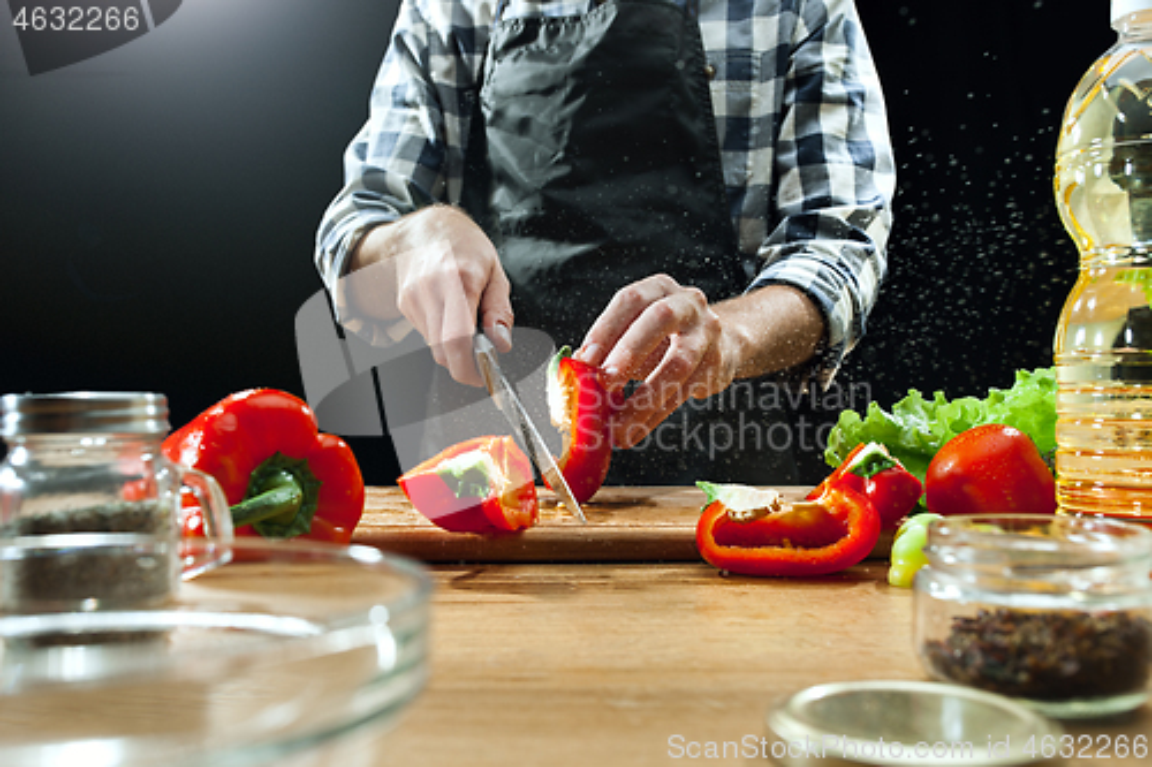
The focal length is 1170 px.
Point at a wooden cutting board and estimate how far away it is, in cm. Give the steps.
Pixel: (556, 528)
Edge pixels: (353, 537), (888, 537)
Apparent size = 888 - 353 = 535 px
Real size ~ 26.4 cm
Distance = focal length * real size / apparent size = 1170 * 26.4 / 535 = 57.7 cm
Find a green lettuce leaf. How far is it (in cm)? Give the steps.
Pixel: (948, 420)
Edge pixels: (828, 443), (1054, 401)
Apparent size = sqrt((1054 - 828)**2 + (443 - 401)**2) = 230 px
Real size ~ 13.5 cm
Distance = focal length * real size / apparent size = 1170 * 13.5 / 230 = 68.7 cm
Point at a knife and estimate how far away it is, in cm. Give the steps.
Pixel: (521, 422)
Edge pixels: (475, 337), (581, 524)
Apparent size = sqrt((581 - 475)**2 + (524 - 337)**2) = 215 px
Real size ~ 12.5 cm
Distance = focal length * real size / apparent size = 1170 * 12.5 / 215 = 68.0 cm
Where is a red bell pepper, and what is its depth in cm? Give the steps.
Pixel: (273, 468)
Edge pixels: (190, 422), (360, 514)
Apparent size = sqrt((360 - 190)**2 + (514 - 422)**2) = 193 px
Real size ~ 9.6 cm
Distance = focal length * real size / apparent size = 1170 * 9.6 / 193 = 58.2 cm
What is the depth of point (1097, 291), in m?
0.563
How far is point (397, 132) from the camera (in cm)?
95.8
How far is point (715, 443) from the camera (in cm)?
97.8
